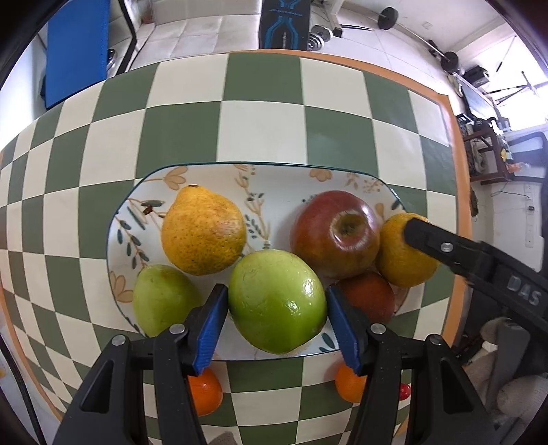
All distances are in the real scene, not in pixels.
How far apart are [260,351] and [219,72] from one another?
268mm

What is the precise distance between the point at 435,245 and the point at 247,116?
0.588ft

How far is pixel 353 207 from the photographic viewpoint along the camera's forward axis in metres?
0.125

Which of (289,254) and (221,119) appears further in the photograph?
(221,119)

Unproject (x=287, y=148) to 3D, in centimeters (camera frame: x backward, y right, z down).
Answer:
(-17.7, 1.1, -7.6)

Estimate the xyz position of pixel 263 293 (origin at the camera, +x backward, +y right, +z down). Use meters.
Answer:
(-0.093, -0.005, 0.028)

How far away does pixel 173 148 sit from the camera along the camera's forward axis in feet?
0.527

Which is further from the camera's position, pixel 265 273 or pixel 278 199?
pixel 278 199

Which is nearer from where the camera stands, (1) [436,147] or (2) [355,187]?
(2) [355,187]

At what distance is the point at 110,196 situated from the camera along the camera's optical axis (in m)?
0.152

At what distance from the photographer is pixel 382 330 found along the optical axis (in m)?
0.069

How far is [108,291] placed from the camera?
154 millimetres

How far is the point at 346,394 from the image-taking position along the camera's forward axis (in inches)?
6.20

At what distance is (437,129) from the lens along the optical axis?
0.209 meters

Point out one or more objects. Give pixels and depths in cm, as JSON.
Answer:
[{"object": "big green apple", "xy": [278, 301], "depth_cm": 9.2}, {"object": "dark red fruit", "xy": [368, 295], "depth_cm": 13.4}, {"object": "flowered oblong plate", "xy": [212, 170], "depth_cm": 14.5}, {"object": "red apple", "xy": [336, 233], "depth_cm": 12.1}, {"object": "yellow pear", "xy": [201, 229], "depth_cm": 11.2}, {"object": "small green pear", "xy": [161, 298], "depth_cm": 11.3}]

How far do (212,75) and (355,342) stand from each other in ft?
0.788

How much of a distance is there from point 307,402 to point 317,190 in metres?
0.242

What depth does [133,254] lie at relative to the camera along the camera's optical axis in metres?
0.145
